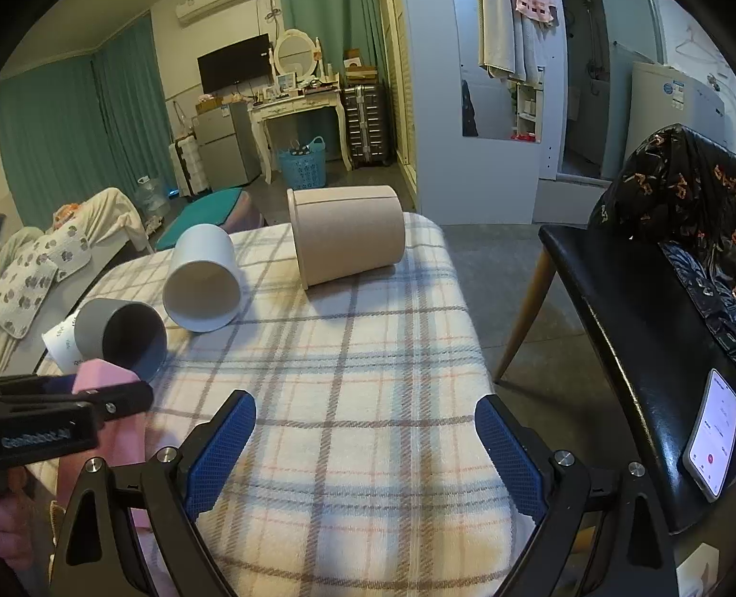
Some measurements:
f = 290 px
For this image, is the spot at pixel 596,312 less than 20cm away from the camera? nope
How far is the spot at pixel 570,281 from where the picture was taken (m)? 0.334
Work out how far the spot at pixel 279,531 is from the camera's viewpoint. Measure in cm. 11.0
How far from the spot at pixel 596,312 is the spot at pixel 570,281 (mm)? 69
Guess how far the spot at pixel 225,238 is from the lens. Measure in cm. 26.0
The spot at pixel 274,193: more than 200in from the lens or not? nope
